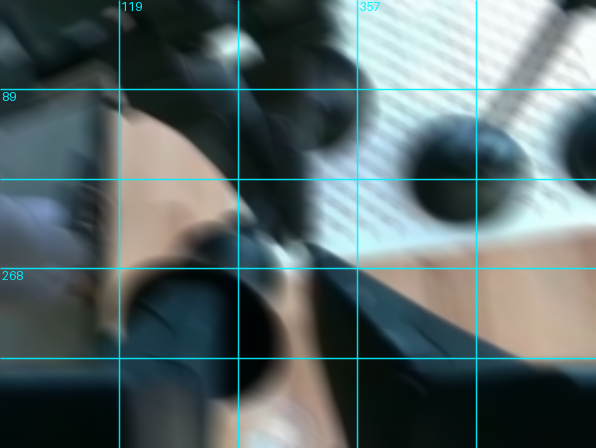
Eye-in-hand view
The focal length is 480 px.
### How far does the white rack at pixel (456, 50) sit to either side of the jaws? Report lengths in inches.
Maybe 5.7 inches right.

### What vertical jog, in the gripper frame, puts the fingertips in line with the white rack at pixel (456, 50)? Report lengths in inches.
Approximately 1.1 inches up.

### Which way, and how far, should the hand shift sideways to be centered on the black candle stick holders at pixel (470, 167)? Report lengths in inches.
5.2 inches right, roughly.

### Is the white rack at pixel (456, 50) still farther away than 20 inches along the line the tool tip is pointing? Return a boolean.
false

